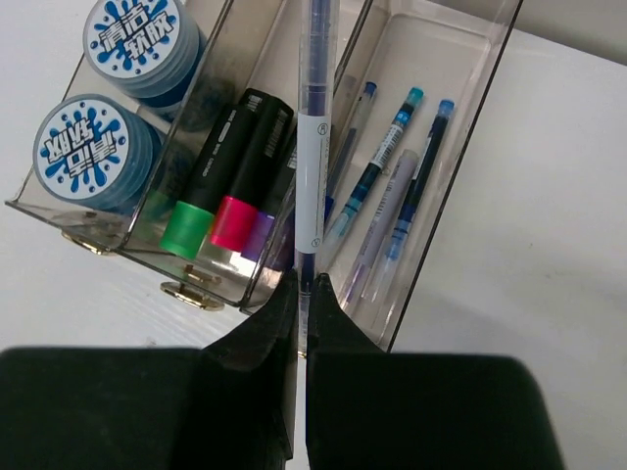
Input: The thin pen located at (315, 127) closer than 9 inches to the lens?
Output: Yep.
Input: is point (425, 176) nearer to camera compared to point (34, 113)
Output: Yep.
Input: Along the viewing direction, how far away is point (362, 348)? I need it in inches.
Output: 3.2
Input: Point (236, 200) — depth? I need it in inches.
Output: 9.7
Input: Please determine how far apart point (236, 200) and the thin pen located at (315, 127) are. I need it in inches.
Output: 5.6
Input: How far off is point (425, 176) from point (362, 348)? I need it in inches.
Output: 7.7
Input: Straight-line distance, point (157, 168) to point (34, 113)? I need it in inches.
Output: 6.8
